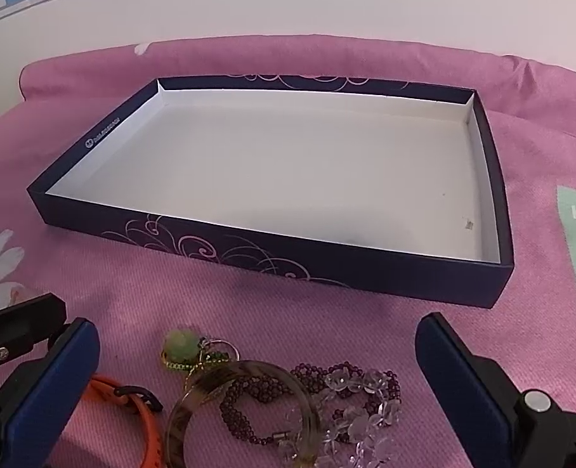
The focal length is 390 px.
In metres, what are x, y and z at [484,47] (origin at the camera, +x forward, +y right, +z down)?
(0.317, 0.199, -0.178)

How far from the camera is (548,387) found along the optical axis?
136 mm

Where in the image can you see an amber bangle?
(243, 437)

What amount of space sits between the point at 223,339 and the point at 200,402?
34mm

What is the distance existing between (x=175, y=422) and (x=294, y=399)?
4.9cm

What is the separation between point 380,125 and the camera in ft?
0.97

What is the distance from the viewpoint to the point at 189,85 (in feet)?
1.13

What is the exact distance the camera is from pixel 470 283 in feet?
0.53

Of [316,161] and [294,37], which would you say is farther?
[294,37]

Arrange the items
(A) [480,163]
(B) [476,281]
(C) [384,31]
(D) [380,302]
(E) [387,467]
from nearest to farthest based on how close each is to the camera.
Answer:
(E) [387,467] → (B) [476,281] → (D) [380,302] → (A) [480,163] → (C) [384,31]

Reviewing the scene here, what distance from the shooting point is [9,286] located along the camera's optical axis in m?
0.20

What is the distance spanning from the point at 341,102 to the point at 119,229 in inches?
8.07

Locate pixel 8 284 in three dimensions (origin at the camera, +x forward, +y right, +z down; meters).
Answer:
(0.205, -0.181, 0.036)

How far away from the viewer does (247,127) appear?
0.31 m

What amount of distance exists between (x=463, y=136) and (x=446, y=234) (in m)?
0.11

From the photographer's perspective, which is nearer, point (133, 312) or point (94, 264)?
point (133, 312)

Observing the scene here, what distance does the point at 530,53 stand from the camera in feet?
0.99

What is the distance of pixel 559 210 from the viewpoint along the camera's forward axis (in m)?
0.21
